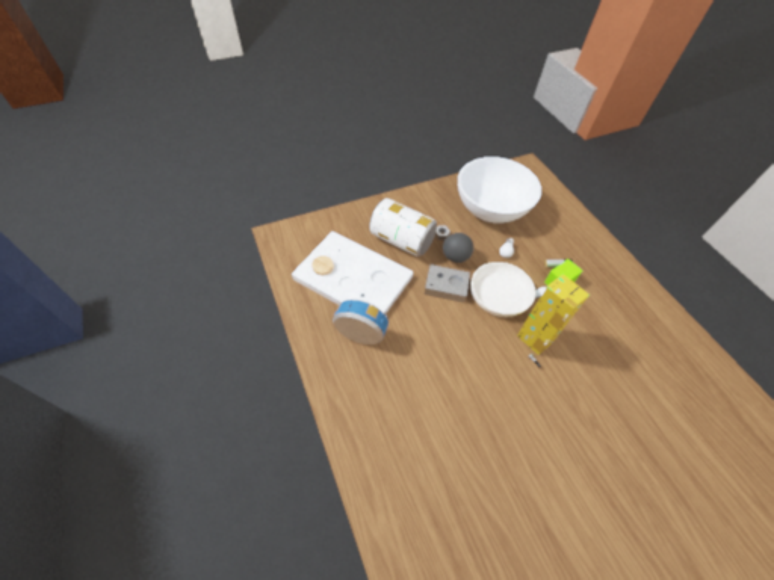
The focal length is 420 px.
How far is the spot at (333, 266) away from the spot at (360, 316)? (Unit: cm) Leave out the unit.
16.2
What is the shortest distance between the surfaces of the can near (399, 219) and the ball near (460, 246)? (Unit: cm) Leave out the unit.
2.6
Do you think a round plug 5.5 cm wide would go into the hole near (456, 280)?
no
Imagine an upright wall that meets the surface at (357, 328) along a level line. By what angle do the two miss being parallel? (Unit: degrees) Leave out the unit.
0
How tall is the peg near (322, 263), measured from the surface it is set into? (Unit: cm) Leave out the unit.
1.1
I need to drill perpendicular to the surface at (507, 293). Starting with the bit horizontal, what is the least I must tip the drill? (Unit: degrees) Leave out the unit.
90
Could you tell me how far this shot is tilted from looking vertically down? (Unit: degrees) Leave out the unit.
35
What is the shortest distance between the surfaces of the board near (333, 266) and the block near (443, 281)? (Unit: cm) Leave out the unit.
2.8
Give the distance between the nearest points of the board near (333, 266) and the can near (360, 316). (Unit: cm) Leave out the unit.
0.8
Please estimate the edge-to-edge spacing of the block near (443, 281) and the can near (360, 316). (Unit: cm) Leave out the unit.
10.6
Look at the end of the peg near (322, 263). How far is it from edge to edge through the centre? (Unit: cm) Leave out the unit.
4.0
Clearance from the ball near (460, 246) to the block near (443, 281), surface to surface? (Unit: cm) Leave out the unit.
2.0
